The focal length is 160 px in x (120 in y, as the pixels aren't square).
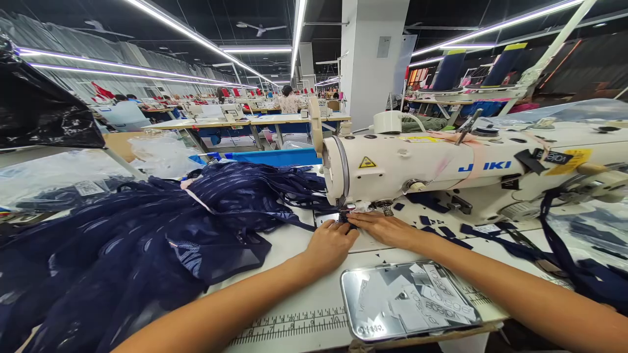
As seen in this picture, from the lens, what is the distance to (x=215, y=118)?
6.347 ft

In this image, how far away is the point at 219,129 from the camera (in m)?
1.900

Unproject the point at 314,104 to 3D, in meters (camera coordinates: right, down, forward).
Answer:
(-0.009, -0.130, 0.212)

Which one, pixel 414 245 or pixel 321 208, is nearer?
pixel 414 245

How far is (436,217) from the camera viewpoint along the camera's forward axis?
1.160ft

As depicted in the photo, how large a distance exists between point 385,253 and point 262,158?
73.7 cm

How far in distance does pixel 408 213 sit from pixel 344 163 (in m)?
0.290

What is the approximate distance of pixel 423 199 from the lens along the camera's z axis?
0.401 meters

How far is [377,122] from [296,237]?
328mm

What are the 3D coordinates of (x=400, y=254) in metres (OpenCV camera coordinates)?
(0.141, 0.184, 0.279)

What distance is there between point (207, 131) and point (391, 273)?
2.378 metres

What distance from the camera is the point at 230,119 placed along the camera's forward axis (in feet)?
5.732

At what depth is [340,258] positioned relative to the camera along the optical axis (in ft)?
0.806

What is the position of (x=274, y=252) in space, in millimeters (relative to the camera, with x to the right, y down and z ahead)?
(-90, 191, 295)

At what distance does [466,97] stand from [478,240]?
50.3 cm

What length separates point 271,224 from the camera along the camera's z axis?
0.325 metres

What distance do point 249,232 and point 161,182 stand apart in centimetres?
24.9

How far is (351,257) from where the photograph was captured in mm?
276

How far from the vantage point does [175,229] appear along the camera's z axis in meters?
0.243
